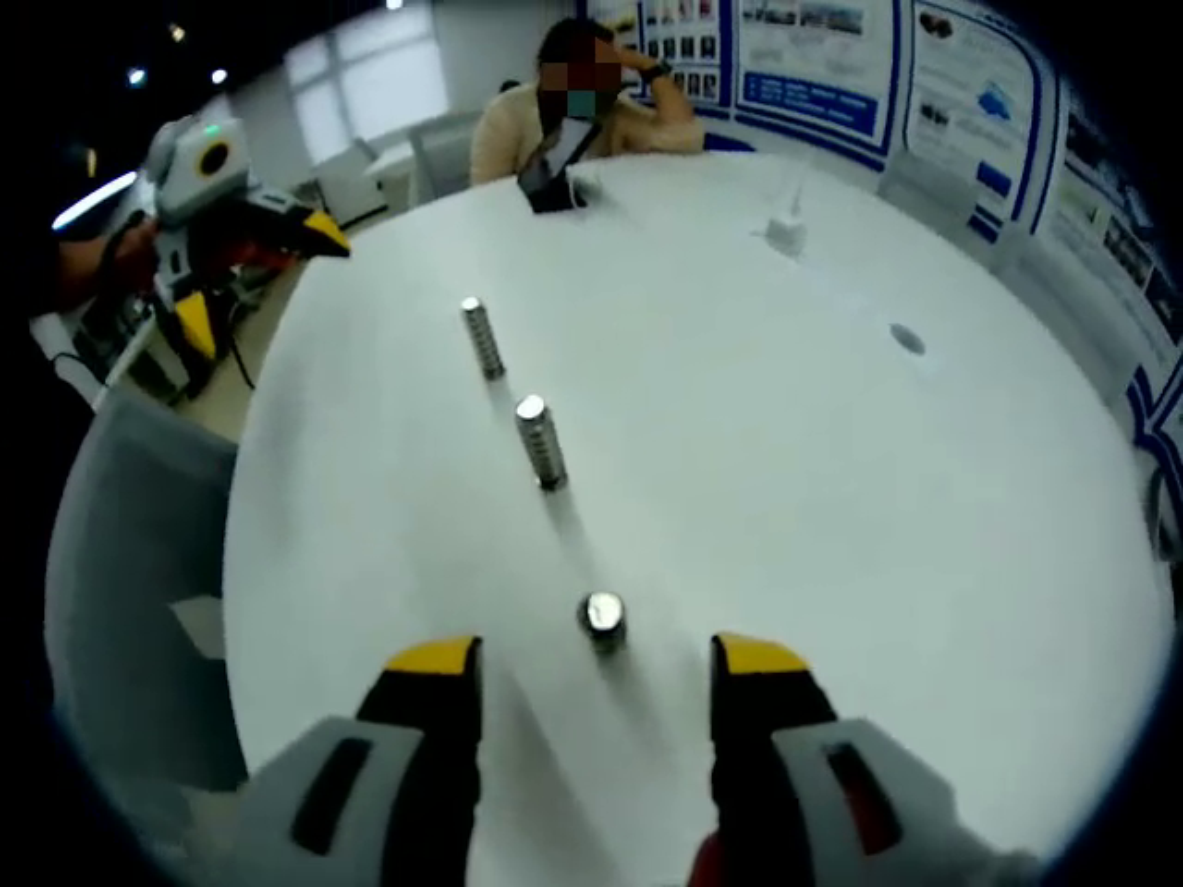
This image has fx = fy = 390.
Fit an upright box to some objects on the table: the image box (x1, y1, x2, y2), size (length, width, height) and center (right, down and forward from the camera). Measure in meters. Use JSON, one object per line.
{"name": "silver metal bolt", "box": [516, 395, 567, 492], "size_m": [0.015, 0.011, 0.057], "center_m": [-0.021, 0.004, 0.178]}

